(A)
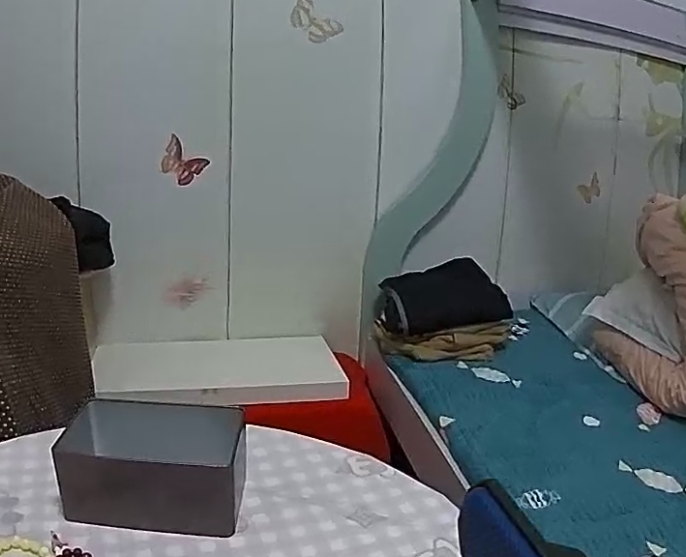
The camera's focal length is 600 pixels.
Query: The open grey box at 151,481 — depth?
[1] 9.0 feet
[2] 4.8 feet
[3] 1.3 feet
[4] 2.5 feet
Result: 3
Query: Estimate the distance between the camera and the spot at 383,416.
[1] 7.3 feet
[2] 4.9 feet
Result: 2
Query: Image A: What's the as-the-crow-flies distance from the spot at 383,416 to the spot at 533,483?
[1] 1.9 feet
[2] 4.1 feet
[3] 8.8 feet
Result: 1
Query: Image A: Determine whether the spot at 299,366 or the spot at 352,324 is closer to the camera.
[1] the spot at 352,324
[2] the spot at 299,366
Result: 2
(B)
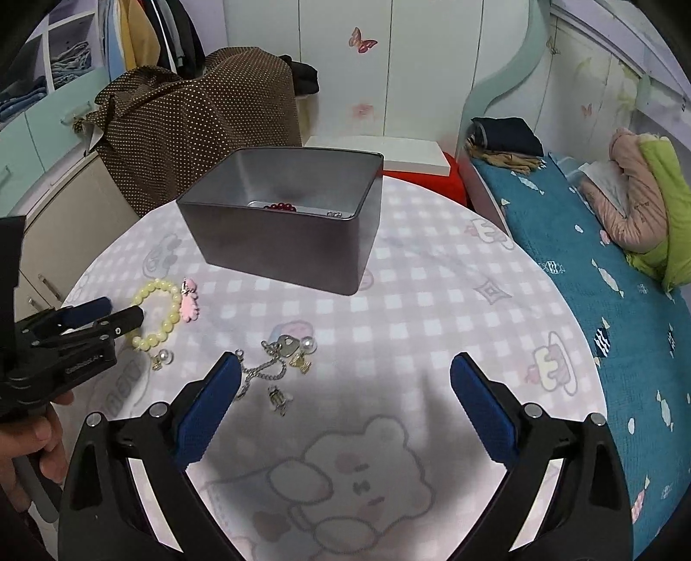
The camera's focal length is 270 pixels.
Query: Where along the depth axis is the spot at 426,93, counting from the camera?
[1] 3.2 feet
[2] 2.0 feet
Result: 1
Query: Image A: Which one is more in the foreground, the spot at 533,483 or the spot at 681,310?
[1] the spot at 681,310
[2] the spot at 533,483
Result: 2
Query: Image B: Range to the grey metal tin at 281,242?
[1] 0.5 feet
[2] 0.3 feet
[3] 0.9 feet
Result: 1
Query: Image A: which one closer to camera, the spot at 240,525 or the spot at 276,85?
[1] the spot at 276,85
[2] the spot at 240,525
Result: 2
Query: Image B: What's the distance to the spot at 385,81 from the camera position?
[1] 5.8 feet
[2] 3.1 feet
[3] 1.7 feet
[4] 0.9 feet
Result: 2
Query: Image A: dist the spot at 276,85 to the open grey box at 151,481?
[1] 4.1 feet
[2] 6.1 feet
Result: 1
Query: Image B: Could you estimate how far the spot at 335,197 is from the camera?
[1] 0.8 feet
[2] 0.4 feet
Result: 1
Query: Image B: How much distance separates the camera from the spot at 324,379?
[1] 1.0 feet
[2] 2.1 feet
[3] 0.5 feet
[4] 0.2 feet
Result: 3
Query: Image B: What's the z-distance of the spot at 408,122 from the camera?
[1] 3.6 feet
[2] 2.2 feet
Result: 1
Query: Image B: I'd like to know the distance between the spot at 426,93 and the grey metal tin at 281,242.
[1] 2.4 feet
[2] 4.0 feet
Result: 2
